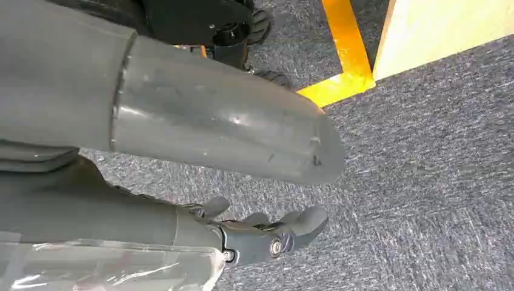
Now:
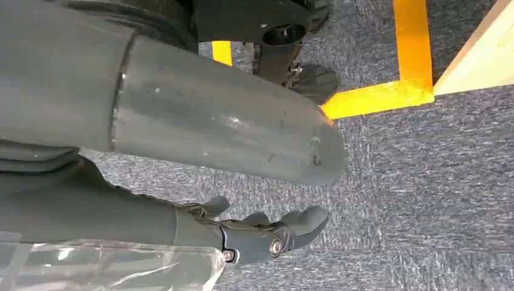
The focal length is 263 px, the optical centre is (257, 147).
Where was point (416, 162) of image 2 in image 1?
[373, 142]
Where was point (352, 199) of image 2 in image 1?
[324, 188]
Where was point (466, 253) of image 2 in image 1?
[432, 215]
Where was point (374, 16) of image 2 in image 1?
[310, 20]
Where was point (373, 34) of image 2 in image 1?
[313, 36]
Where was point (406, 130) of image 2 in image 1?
[358, 116]
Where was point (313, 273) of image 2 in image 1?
[302, 269]
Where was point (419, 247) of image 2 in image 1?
[391, 219]
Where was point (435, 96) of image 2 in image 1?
[376, 81]
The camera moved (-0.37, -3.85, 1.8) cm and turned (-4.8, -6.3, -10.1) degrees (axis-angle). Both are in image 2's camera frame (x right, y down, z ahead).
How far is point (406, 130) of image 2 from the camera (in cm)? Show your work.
In image 1: (358, 116)
Lens distortion: small
Corrected for the turn = (358, 116) rotated by (4.8, 6.3, 10.1) degrees = (400, 113)
Disparity in y = 113 − 130 = -17 px
Pixels from centre = 113 − 147 = -34 px
Depth = (focal length × move down − pixels from centre × move ahead) ÷ disparity = (263 × (-3.85) − (-34) × 1.8) ÷ (-17) = (-1012.55 − (-61.2)) ÷ (-17) = -951.35 ÷ (-17) = 56.0 cm
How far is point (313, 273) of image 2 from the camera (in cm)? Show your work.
In image 1: (302, 269)
Lens distortion: small
Corrected for the turn = (302, 269) rotated by (4.8, 6.3, 10.1) degrees = (310, 254)
Disparity in y = 254 − 273 = -19 px
Pixels from centre = 254 − 147 = 107 px
Depth = (focal length × move down − pixels from centre × move ahead) ÷ disparity = (263 × (-3.85) − 107 × 1.8) ÷ (-19) = (-1012.55 − 192.6) ÷ (-19) = -1205.15 ÷ (-19) = 63.4 cm
